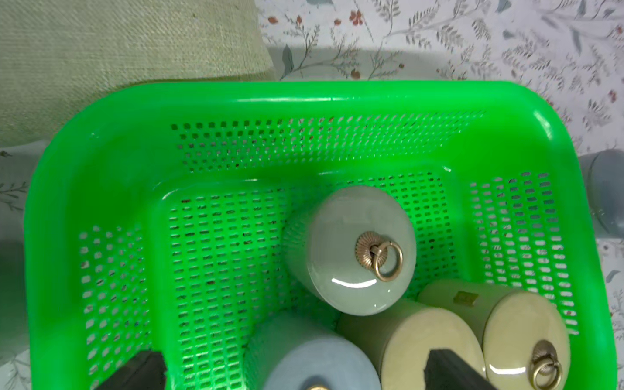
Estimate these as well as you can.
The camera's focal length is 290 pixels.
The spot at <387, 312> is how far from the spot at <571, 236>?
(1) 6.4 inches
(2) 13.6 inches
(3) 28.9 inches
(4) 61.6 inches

1

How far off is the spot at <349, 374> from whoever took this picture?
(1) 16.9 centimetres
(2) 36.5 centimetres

1

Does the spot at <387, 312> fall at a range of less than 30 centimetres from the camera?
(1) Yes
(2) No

1

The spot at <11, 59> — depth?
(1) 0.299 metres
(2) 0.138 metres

2

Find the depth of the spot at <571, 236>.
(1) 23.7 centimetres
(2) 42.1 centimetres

1

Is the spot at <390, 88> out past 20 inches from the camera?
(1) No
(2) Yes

1

